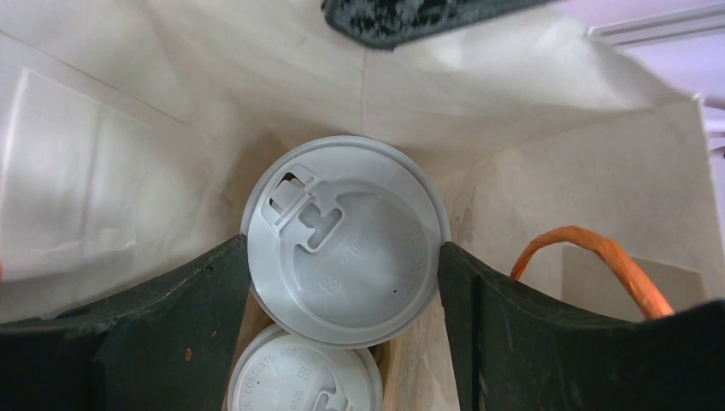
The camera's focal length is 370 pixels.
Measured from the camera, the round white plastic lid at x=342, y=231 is 143 millimetres away.
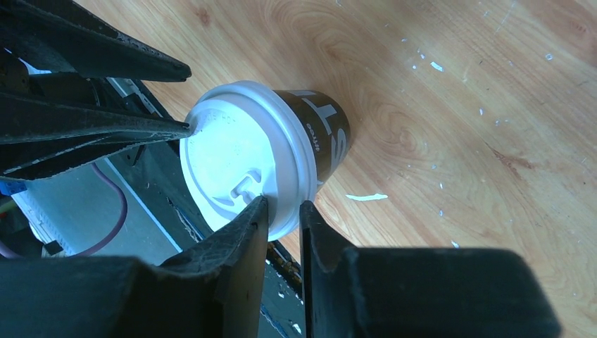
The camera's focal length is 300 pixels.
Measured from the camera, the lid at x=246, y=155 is 147 millimetres away.
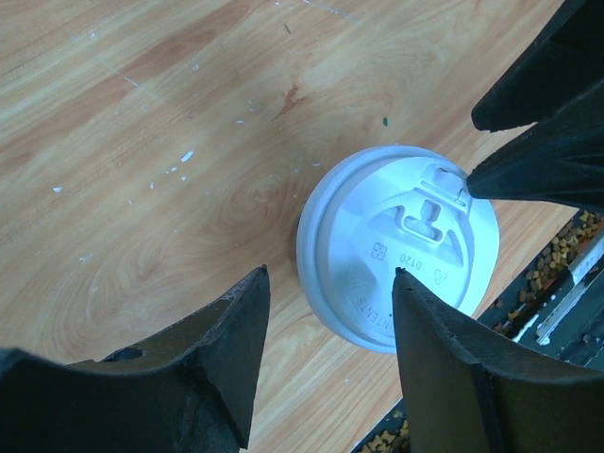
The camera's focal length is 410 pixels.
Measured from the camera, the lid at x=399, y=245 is 160 millimetres away.
